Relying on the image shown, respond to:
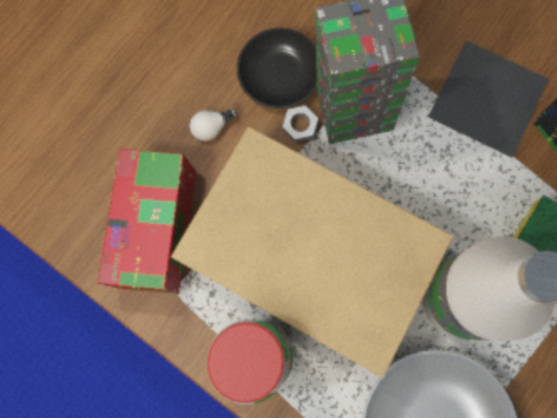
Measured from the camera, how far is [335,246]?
68.7 centimetres

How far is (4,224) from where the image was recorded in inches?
31.18

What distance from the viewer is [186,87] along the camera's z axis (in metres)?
0.804

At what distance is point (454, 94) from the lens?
783mm

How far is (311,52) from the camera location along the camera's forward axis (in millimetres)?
787

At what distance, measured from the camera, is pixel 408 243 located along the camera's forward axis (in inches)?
26.94

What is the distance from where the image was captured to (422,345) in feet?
2.460
